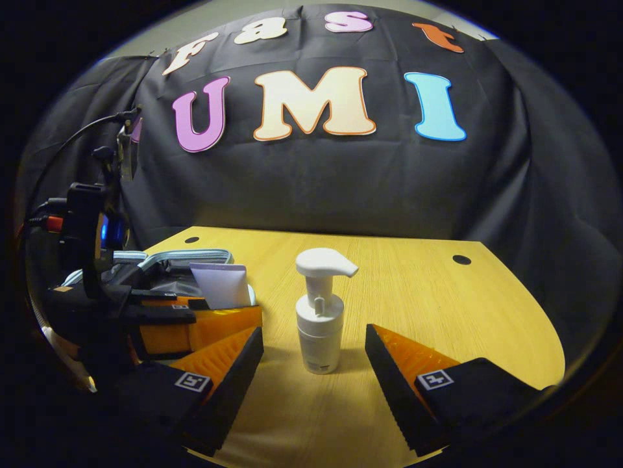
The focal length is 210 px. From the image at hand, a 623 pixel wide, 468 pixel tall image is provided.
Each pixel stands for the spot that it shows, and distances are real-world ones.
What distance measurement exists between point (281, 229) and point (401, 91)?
0.67 meters

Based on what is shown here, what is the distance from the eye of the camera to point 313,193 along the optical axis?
61.5 cm

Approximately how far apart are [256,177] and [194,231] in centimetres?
36.3

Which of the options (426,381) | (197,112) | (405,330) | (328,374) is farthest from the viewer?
(197,112)

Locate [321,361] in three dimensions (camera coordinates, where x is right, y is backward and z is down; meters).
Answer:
(0.010, -0.191, 0.160)

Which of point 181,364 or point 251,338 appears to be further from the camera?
point 251,338

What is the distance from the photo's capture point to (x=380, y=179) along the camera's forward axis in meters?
0.56

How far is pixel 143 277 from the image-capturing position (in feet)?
1.10

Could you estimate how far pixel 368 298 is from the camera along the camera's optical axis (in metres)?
0.35

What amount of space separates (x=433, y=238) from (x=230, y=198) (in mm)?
700

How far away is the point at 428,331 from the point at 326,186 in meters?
0.50

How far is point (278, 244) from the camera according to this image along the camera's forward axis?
0.60 metres

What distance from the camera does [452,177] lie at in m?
0.50

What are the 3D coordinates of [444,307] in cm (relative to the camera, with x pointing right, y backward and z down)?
(24.1, -29.5, 15.0)

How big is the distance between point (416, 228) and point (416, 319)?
38.3 centimetres

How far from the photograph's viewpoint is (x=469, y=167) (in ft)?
1.54

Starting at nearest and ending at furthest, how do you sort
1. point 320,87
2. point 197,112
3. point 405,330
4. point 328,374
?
1. point 328,374
2. point 405,330
3. point 320,87
4. point 197,112

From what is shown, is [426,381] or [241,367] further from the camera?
[241,367]

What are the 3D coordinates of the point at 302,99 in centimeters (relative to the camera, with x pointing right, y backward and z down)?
(-3.3, -52.5, -48.5)

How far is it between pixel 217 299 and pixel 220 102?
726mm

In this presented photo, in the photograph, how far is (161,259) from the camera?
405 millimetres

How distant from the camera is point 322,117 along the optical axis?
1.747ft
